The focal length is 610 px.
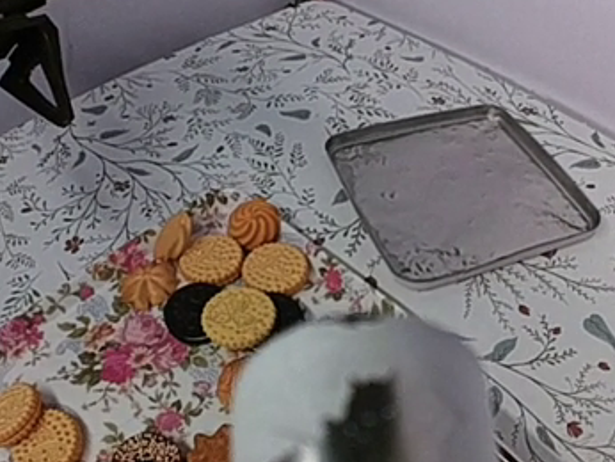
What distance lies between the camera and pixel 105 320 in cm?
41.6

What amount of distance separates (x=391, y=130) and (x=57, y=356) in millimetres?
348

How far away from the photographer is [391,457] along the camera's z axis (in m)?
0.071

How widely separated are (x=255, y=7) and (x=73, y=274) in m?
0.530

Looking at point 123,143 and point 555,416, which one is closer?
point 555,416

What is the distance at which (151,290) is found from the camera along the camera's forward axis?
0.422 metres

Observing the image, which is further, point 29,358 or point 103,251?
point 103,251

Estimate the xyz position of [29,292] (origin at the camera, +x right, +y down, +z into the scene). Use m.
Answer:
(-0.221, 0.046, 0.445)

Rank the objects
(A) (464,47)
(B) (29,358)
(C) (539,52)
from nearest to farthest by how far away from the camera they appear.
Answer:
(B) (29,358), (C) (539,52), (A) (464,47)

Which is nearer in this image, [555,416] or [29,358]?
[555,416]

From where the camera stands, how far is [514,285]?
0.419m

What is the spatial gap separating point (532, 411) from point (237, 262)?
22.5 centimetres

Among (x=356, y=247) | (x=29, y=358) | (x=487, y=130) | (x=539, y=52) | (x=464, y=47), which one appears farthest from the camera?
(x=464, y=47)

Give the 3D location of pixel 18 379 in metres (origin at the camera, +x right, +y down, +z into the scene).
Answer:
(-0.204, 0.100, 0.384)

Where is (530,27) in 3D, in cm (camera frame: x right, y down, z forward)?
(23.4, -22.1, 59.3)

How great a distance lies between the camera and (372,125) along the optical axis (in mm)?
544

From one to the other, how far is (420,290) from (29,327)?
11.27 inches

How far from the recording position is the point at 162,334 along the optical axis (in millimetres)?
403

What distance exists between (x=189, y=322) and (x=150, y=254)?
3.51 inches

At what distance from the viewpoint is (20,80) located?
17.11 inches

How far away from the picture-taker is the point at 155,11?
29.13 inches

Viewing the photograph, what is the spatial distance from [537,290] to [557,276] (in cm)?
2.3

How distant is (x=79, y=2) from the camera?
2.182ft
